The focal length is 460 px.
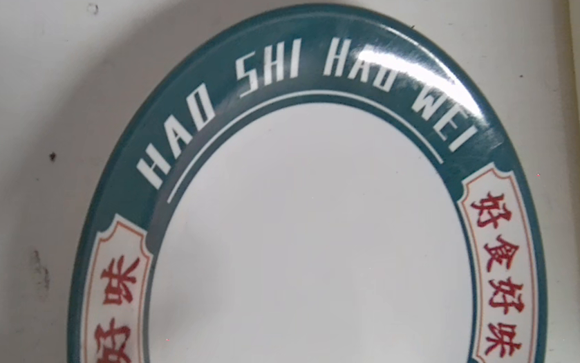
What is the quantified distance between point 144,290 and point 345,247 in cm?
7.7

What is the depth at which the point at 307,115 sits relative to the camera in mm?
162

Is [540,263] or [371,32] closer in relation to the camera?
[371,32]

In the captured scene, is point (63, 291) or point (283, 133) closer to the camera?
point (63, 291)

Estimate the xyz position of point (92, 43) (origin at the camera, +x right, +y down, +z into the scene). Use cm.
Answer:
(-5.7, -3.8, 12.9)

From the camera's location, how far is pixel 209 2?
15.3cm

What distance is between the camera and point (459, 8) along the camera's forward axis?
21.9 cm

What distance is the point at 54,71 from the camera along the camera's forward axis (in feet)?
0.399

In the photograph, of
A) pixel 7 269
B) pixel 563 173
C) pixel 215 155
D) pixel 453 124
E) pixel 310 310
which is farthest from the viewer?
pixel 563 173

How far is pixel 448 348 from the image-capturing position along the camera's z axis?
0.619 ft

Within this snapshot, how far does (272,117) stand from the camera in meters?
0.154

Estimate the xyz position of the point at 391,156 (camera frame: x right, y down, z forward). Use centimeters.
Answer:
(3.3, -0.7, 18.1)

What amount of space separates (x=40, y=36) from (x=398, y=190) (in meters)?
0.130

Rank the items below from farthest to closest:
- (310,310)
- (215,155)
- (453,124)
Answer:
(453,124), (310,310), (215,155)

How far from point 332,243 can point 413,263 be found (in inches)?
1.39

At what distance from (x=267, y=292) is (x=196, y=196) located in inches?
1.57

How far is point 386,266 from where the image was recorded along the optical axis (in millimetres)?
183

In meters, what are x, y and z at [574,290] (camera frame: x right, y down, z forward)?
(0.125, 0.048, 0.249)

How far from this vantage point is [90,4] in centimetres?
13.0

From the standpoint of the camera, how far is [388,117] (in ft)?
0.583

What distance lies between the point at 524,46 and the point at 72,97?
0.197m

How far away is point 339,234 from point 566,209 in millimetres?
128

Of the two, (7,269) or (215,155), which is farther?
(215,155)
